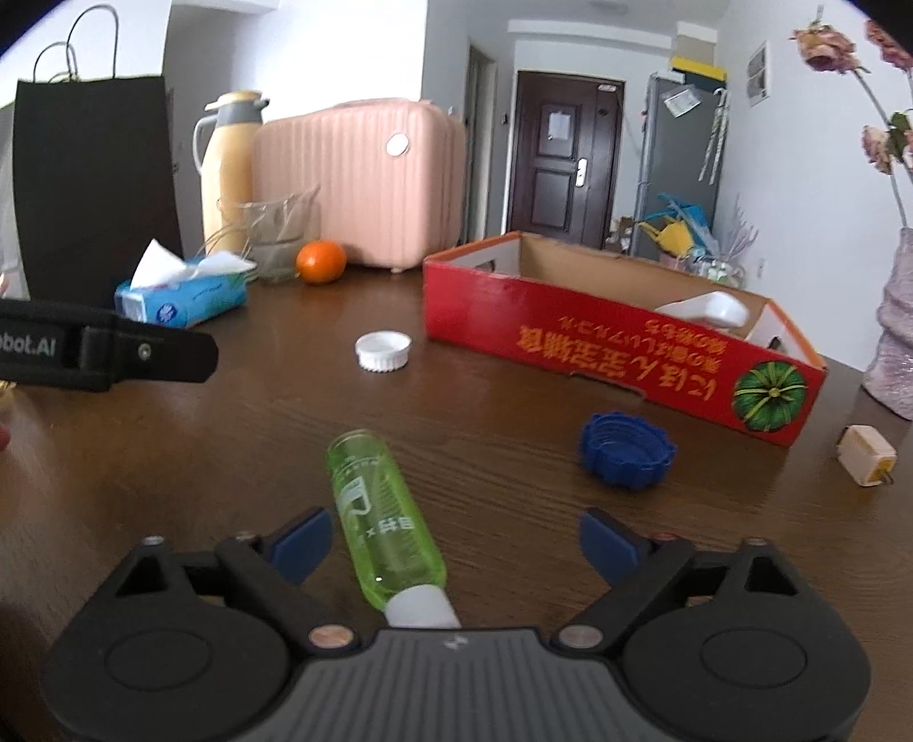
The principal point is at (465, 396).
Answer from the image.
(1) Using the camera axes x right, y down, z forward, what are the x, y, z coordinates of the thermos in cm?
Solution: [-36.9, -39.8, 53.0]
(2) Identify the tissue pack and give its position relative to the camera as x, y, z in cm, using the axes x right, y down, z forward.
Solution: [-27.8, -11.9, 34.7]
